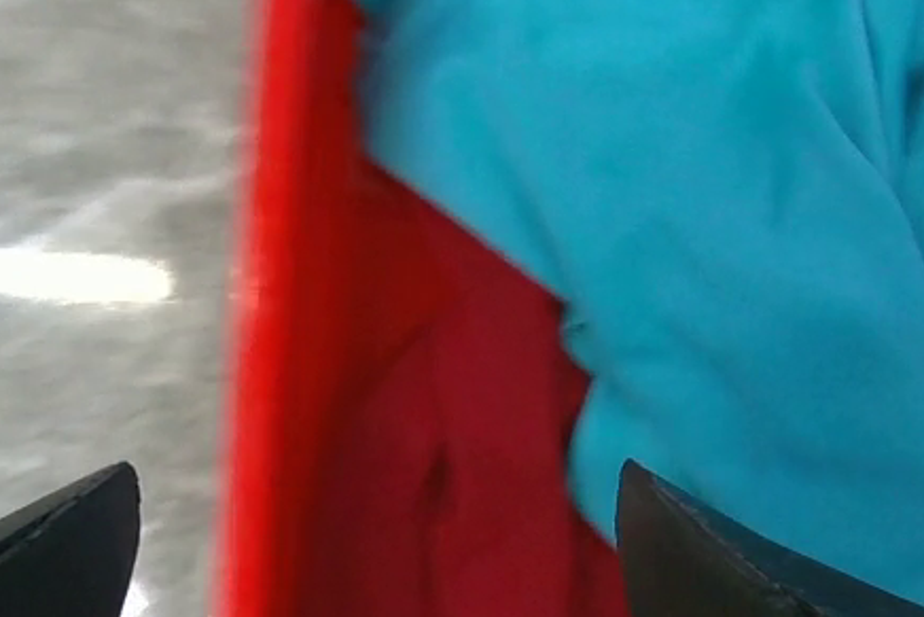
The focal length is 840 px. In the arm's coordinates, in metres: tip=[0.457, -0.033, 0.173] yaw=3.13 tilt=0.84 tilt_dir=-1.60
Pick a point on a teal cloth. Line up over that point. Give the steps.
Teal cloth: at (751, 115)
Where the gripper would land: (382, 423)
Offset right in the image ≈ 0.114 m
Offset up in the image ≈ 0.097 m
Image right, in the arm's axes = (cos(yaw), sin(yaw)) = (cos(3.13), sin(3.13)) = (-1.000, 0.012)
Image up, in the arm's axes = (-sin(yaw), cos(yaw)) = (-0.012, -1.000)
Move = offset right × image right + offset up × image up = 0.114 × (-1.000, 0.012) + 0.097 × (-0.012, -1.000) = (-0.115, -0.096) m
Target = tip + move = (0.457, -0.033) + (-0.115, -0.096) = (0.342, -0.129) m
Distance to move = √((-0.115)² + (-0.096)²) = 0.150 m
Lined up already (within 0.02 m)? 0.150 ≥ 0.02, so no
